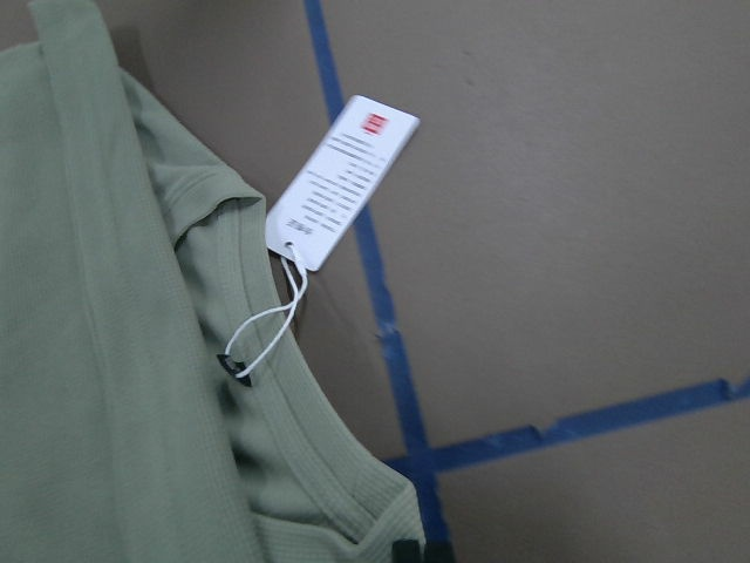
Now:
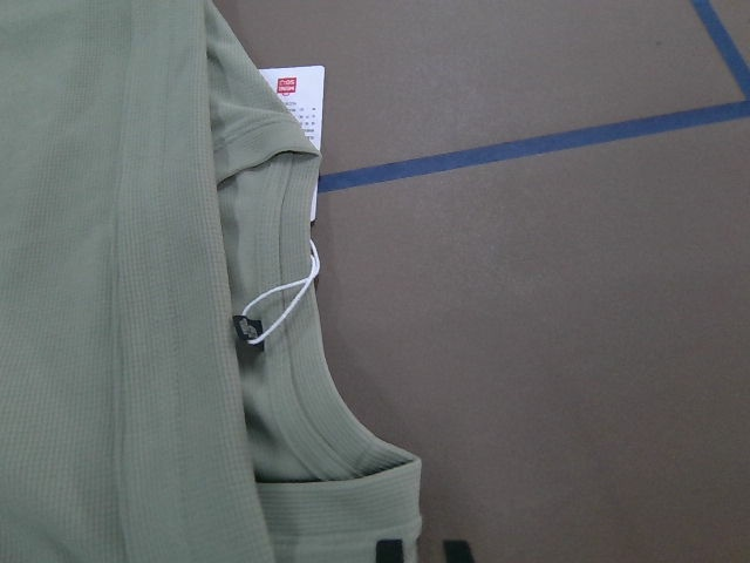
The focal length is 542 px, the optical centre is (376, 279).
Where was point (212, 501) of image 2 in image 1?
out of view
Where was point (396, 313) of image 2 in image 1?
out of view
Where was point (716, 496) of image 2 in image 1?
out of view
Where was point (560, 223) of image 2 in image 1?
out of view
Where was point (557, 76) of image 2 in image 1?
out of view
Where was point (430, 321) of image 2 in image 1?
out of view
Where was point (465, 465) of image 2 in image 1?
out of view
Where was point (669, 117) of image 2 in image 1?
out of view
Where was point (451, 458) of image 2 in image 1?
out of view
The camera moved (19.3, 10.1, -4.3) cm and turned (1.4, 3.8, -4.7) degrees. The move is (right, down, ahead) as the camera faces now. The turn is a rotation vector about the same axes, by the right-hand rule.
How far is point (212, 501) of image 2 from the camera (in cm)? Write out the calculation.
Match in image 1: out of view, so can't triangulate
Depth ≈ 20.4 cm
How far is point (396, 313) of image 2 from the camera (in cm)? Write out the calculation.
Match in image 1: out of view, so can't triangulate
Depth ≈ 23.9 cm
